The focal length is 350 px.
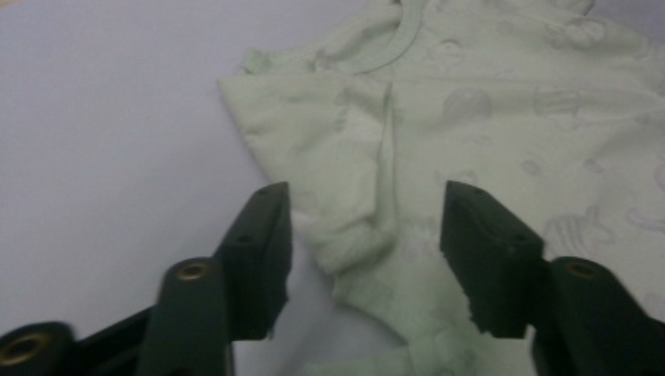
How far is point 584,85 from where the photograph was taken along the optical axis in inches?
6.82

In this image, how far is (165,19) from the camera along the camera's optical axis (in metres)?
0.211

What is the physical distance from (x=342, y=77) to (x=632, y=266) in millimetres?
140

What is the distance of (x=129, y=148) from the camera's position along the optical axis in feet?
0.521

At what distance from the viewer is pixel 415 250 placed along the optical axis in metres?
0.127

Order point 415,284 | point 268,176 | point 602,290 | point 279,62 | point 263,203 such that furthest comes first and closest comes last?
point 279,62
point 268,176
point 415,284
point 263,203
point 602,290

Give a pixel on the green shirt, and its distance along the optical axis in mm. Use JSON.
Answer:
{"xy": [488, 117], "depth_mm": 163}

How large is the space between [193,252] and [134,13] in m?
0.172

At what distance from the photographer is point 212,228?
13.8 cm

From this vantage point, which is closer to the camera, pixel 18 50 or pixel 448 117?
pixel 448 117

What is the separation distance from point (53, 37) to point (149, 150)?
0.116 m

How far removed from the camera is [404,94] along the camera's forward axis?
0.544 feet

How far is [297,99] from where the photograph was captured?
157 mm

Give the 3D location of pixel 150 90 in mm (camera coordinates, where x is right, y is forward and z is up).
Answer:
(-94, 179, 51)

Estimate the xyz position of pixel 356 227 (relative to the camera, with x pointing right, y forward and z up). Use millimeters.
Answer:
(8, 117, -13)

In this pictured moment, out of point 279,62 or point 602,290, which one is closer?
point 602,290

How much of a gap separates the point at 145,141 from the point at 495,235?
154mm

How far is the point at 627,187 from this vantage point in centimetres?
14.4
